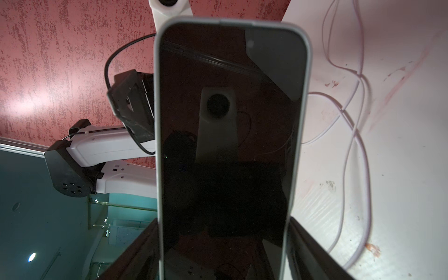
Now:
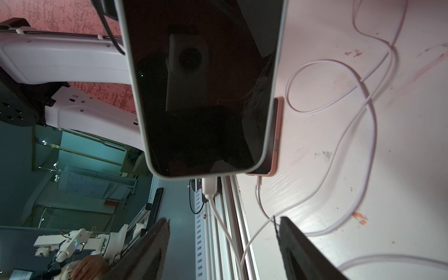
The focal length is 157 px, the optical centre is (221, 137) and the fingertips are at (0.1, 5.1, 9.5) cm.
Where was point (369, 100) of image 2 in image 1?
[356, 129]
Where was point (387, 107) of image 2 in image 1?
[370, 131]
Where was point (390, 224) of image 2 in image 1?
[401, 253]
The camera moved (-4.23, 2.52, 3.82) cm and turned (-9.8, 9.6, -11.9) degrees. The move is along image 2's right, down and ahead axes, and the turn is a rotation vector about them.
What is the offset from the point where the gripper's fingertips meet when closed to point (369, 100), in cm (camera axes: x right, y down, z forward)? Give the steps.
Match in image 1: (356, 129)
Lens distortion: small
Without the rotation = (356, 129) rotated by (9.8, -9.6, 11.9) degrees = (318, 127)
Parallax in x = 318 - 369 = -51 px
Pixels from centre = 318 - 221 = 97 px
Depth = (focal length * move right - pixels from centre * move ahead) / parallax = (157 * (-4.23) - 97 * 3.82) / (-51) = (-664.11 - 370.54) / (-51) = -1034.65 / (-51) = 20.3 cm
Right of the camera ≈ 19.3 cm
Down from the camera ≈ -4.4 cm
From the fingertips = (right, down, depth) - fingertips = (19.3, -4.4, 20.3) - (0.1, 5.1, 9.5) = (19.2, -9.5, 10.8) cm
Between the fingers? no
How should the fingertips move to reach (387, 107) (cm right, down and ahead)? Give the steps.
Match in image 1: (370, 131)
Lens distortion: small
Without the rotation = (370, 131) rotated by (9.8, -9.6, 11.9) degrees = (328, 131)
Parallax in x = 328 - 387 = -59 px
Pixels from centre = 328 - 221 = 107 px
Depth = (focal length * move right - pixels from centre * move ahead) / parallax = (157 * (-4.23) - 107 * 3.82) / (-59) = (-664.11 - 408.74) / (-59) = -1072.85 / (-59) = 18.2 cm
Right of the camera ≈ 19.3 cm
Down from the camera ≈ -3.2 cm
From the fingertips = (right, down, depth) - fingertips = (19.3, -3.2, 18.2) - (0.1, 5.1, 9.5) = (19.2, -8.3, 8.7) cm
Between the fingers? no
